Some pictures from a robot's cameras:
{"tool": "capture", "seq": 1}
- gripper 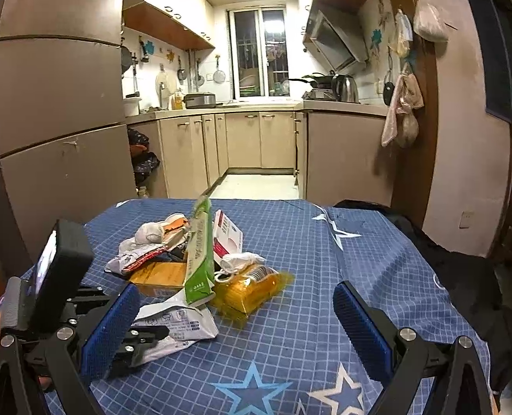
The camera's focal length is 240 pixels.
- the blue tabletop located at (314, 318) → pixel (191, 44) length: 117 in.
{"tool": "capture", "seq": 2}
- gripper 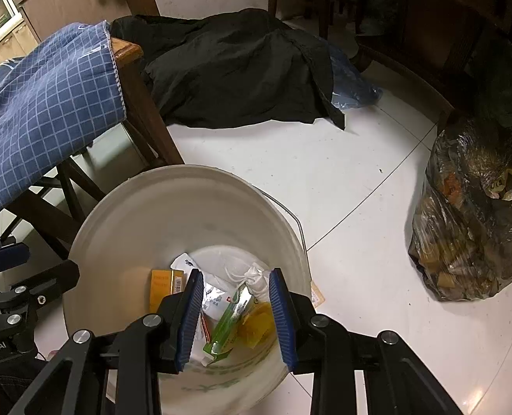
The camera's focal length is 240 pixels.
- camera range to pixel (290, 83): 26 in.
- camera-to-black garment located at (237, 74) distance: 25 in.
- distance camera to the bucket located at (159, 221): 12 in.
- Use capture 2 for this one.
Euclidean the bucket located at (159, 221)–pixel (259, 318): 7 in.
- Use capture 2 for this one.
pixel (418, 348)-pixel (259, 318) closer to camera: Pixel (259, 318).
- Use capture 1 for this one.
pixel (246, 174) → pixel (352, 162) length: 69 in.
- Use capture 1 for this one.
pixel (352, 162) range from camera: 46 in.
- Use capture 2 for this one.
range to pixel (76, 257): 8 in.
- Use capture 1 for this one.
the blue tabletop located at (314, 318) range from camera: 10 in.
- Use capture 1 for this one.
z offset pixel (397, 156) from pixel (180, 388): 36 in.
